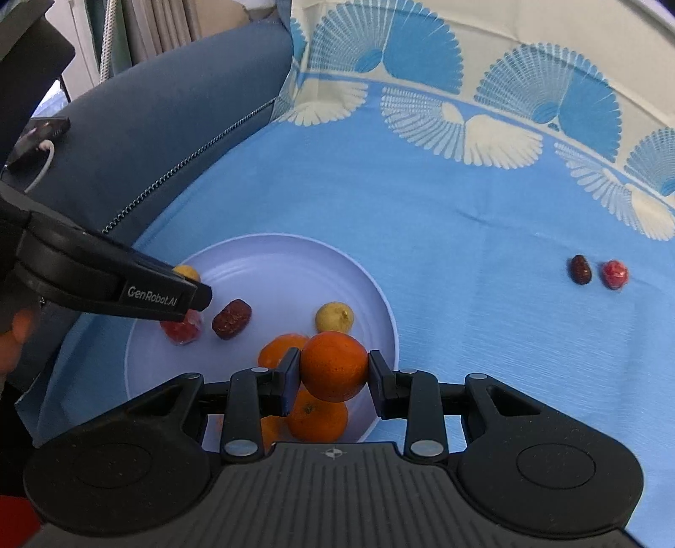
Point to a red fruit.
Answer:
(615, 275)

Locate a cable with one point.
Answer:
(49, 156)

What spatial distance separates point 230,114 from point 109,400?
38.3cm

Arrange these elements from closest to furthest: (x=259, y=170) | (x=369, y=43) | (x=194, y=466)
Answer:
(x=194, y=466) < (x=259, y=170) < (x=369, y=43)

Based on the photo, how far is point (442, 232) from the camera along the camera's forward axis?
0.299 meters

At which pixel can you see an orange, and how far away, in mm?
(334,363), 128 mm

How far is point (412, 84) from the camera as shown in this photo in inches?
17.40

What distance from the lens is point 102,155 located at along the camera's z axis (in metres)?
0.231

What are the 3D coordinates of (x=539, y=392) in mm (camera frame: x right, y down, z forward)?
(155, 84, 194)

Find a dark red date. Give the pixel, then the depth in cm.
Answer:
(231, 319), 22.5 cm

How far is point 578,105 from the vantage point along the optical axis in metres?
0.340

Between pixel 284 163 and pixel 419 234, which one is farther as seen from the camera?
pixel 284 163

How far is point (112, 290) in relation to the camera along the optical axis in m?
0.087

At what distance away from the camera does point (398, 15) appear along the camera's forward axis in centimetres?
36.8

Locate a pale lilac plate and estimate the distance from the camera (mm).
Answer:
(371, 295), 229 mm

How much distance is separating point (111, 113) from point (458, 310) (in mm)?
397

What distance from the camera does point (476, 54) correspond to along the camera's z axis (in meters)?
0.367

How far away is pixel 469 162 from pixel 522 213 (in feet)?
0.355

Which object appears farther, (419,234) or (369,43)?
(369,43)

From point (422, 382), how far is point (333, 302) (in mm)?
141

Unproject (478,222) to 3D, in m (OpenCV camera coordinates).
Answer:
(0.150, -0.064, 0.305)

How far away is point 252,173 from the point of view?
0.368m
